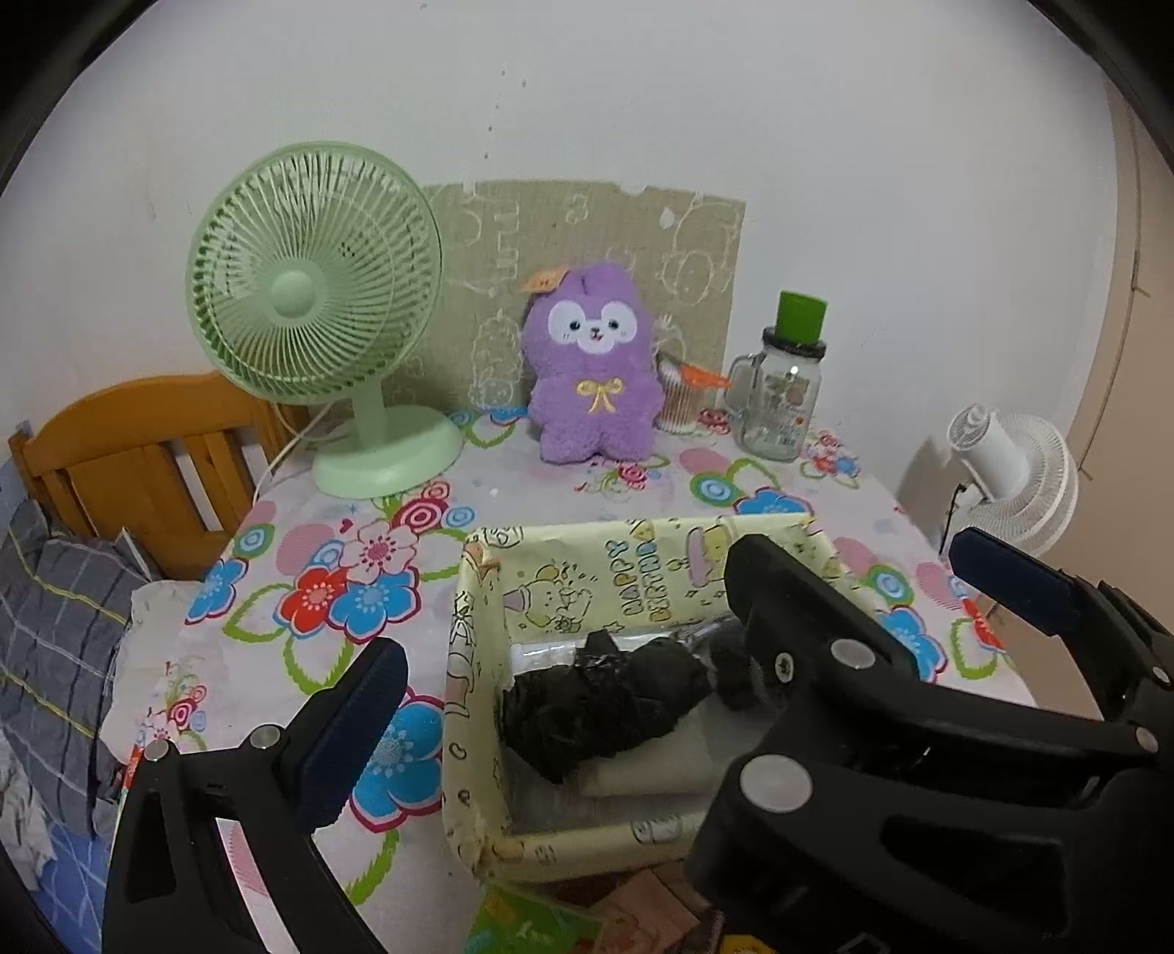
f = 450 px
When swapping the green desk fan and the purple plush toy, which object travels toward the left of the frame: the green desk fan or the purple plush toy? the purple plush toy
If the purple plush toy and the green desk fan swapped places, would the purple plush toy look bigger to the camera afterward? yes
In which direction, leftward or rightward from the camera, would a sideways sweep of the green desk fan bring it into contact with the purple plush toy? rightward
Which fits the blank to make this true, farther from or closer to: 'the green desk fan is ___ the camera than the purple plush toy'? closer to
